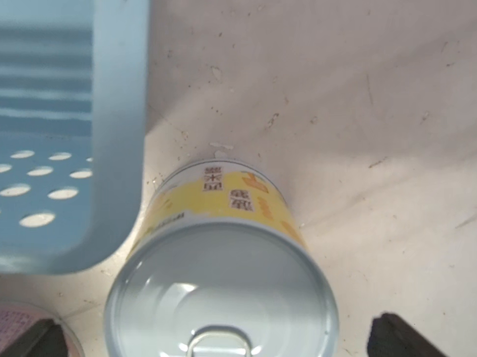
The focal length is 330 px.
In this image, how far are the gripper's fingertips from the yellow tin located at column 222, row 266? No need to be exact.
18 millimeters
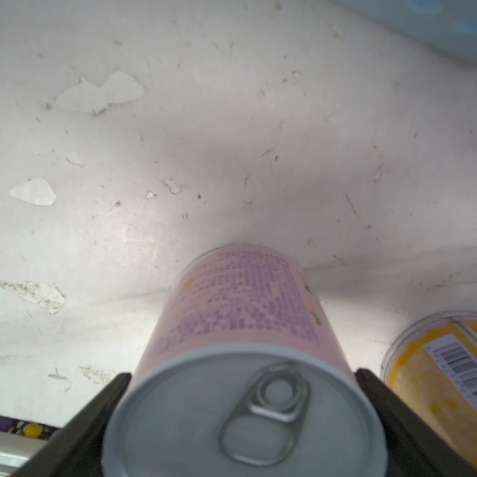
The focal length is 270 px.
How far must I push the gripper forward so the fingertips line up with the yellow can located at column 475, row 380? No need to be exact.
6 millimeters
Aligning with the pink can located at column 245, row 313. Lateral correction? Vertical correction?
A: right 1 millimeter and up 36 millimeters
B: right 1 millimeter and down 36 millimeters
A: right 1 millimeter and up 36 millimeters
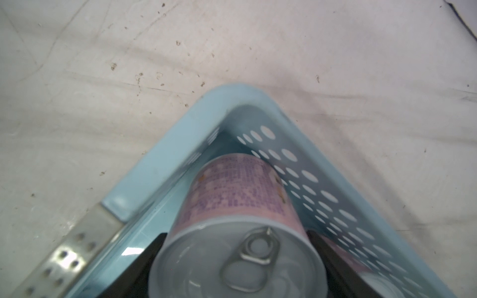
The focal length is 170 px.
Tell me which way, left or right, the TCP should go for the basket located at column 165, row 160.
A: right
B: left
B: left
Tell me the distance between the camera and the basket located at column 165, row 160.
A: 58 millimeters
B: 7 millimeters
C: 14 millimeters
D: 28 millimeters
A: 58 millimeters
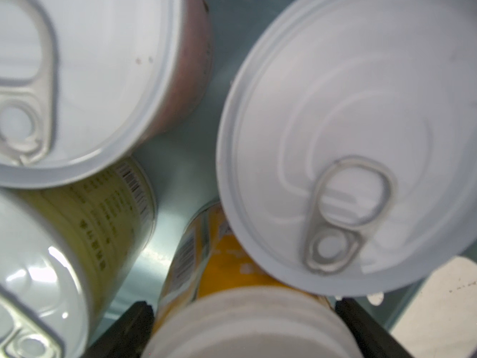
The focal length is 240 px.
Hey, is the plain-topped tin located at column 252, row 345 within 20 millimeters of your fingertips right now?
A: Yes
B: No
B: No
